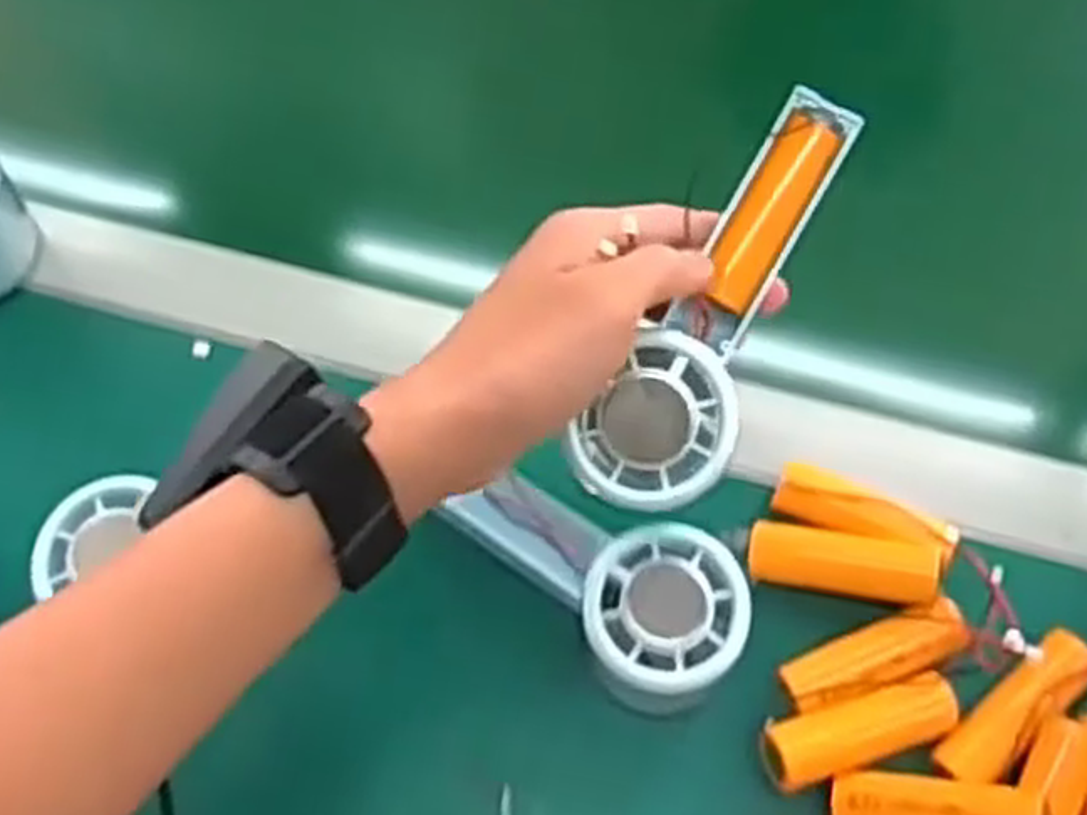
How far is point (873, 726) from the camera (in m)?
0.46
